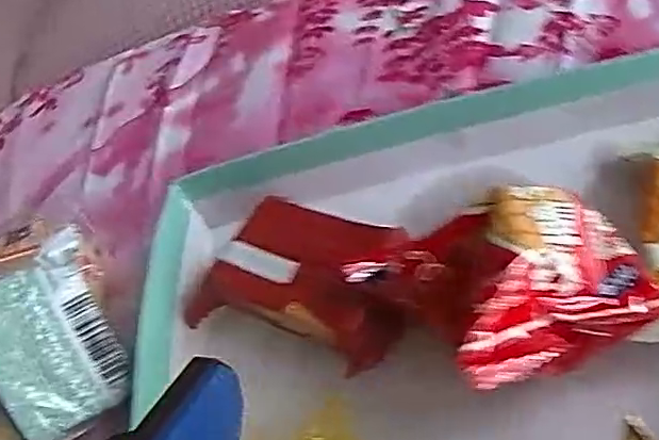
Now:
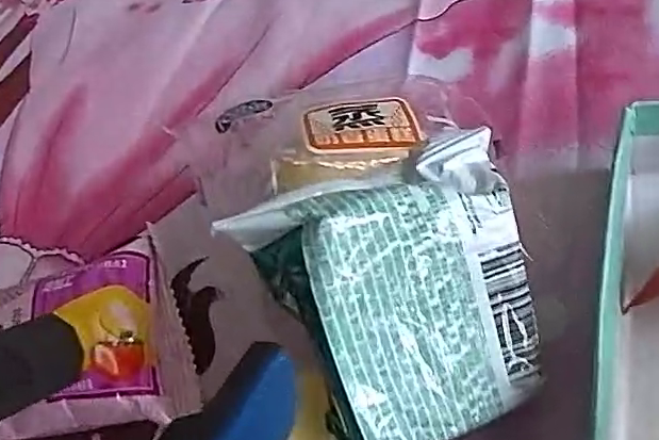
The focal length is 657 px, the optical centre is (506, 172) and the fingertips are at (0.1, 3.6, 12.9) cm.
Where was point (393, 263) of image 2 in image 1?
[10, 318]
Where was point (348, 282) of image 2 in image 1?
out of view
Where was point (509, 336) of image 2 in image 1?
[96, 353]
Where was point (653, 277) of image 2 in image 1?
[202, 299]
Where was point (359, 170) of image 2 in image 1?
[7, 269]
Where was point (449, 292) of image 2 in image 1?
[47, 330]
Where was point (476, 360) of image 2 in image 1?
[77, 372]
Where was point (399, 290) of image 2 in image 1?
[17, 334]
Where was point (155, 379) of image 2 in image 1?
out of view
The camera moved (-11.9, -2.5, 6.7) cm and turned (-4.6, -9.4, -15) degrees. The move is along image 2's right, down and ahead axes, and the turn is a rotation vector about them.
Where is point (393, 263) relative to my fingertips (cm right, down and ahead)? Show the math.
Same point in image 1: (10, 318)
Lens distortion: too large to triangulate
Depth ~ 13.1 cm
Right of the camera = (x - centre x) * depth / focal length = (393 - 506) * 13.1 / 657 = -2.3 cm
Down from the camera = (y - centre y) * depth / focal length = (263 - 172) * 13.1 / 657 = 1.8 cm
From the fingertips = (right, down, depth) - fingertips = (-2.3, 1.8, 13.1) - (0.1, 3.6, 12.9) = (-2.4, -1.8, 0.2) cm
Between the fingers? maybe
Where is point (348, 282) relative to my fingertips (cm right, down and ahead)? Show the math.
Same point in image 1: out of view, so can't triangulate
Depth ~ 12.6 cm
Right of the camera = (x - centre x) * depth / focal length = (348 - 506) * 12.6 / 657 = -3.0 cm
Down from the camera = (y - centre y) * depth / focal length = (282 - 172) * 12.6 / 657 = 2.1 cm
From the fingertips = (right, down, depth) - fingertips = (-3.0, 2.1, 12.6) - (0.1, 3.6, 12.9) = (-3.1, -1.5, -0.3) cm
Between the fingers? maybe
